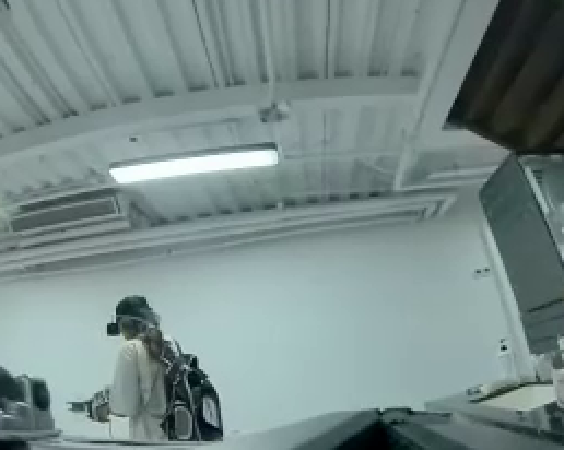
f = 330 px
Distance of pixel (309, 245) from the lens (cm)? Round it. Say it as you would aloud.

three hundred thirty-nine centimetres

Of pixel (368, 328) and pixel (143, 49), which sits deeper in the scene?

pixel (368, 328)

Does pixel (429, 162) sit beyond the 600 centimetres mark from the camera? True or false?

false

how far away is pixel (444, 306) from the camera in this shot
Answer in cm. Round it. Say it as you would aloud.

two hundred ninety-two centimetres

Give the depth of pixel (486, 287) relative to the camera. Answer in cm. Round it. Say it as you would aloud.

two hundred ninety-three centimetres

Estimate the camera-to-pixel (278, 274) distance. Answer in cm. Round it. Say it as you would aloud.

three hundred thirty centimetres

